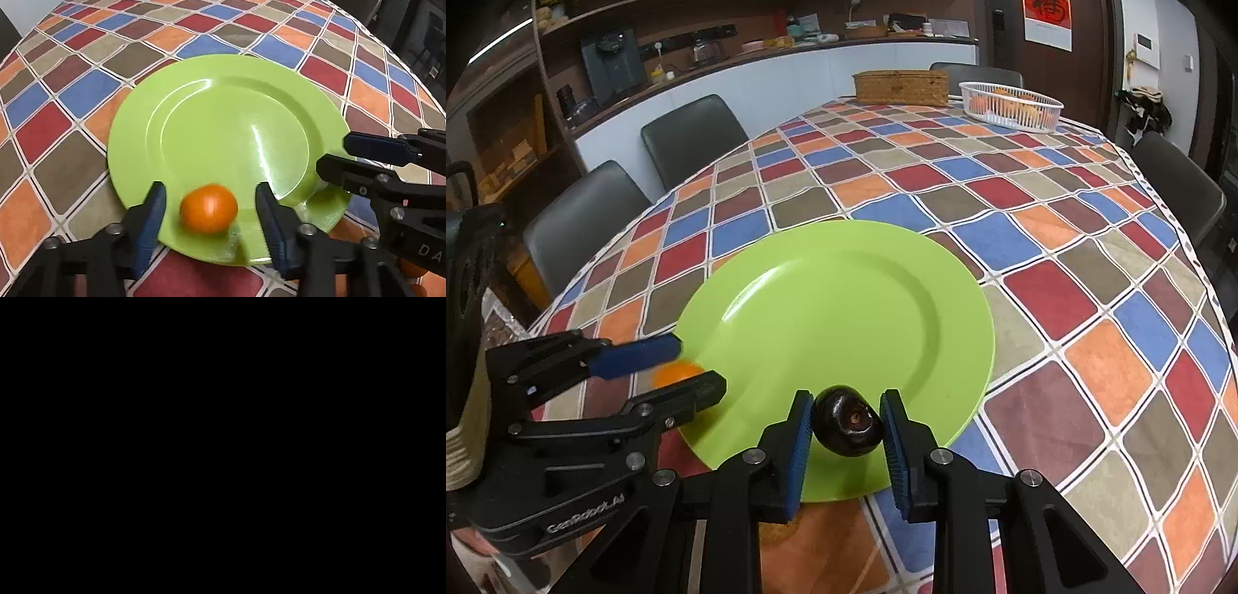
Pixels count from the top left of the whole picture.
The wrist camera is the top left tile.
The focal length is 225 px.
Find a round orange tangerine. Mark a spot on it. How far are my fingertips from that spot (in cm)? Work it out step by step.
Where the fingertips would meet: pixel (210, 188), depth ≈ 13.1 cm
Round orange tangerine: pixel (210, 209), depth ≈ 12.2 cm
Forward = object depth - fingertip depth = 12.2 - 13.1 = -0.9 cm
Right of the fingertips ≈ 0.0 cm
Down from the fingertips ≈ 1.0 cm
Distance = √(forward² + right² + down²) = √((-0.9)² + 0.0² + 1.0²) = 1.3 cm
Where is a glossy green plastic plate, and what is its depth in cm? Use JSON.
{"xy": [231, 116], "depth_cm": 21.6}
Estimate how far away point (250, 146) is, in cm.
19.5
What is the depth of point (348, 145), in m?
0.141
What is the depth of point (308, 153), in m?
0.190
